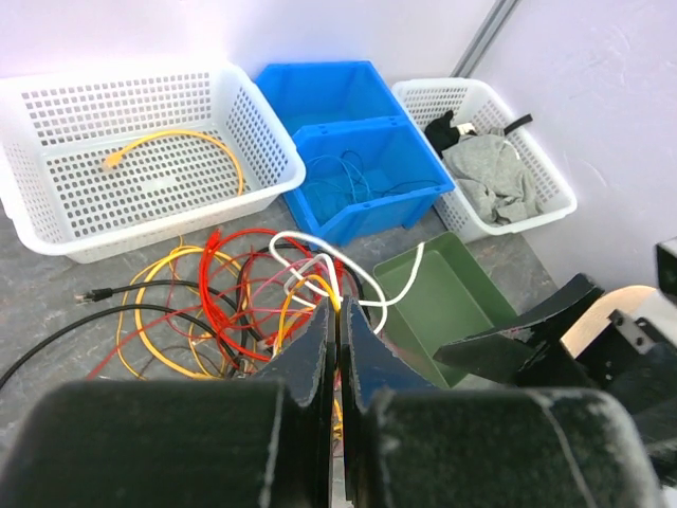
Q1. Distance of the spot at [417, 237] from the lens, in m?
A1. Approximately 0.735 meters.

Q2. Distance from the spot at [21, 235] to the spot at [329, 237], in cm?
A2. Approximately 37.0 centimeters.

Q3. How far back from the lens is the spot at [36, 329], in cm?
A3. Approximately 47.8 centimeters.

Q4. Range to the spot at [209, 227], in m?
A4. Approximately 0.612 meters.

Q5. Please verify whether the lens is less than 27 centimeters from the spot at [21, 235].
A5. No.

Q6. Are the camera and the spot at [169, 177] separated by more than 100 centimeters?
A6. No.

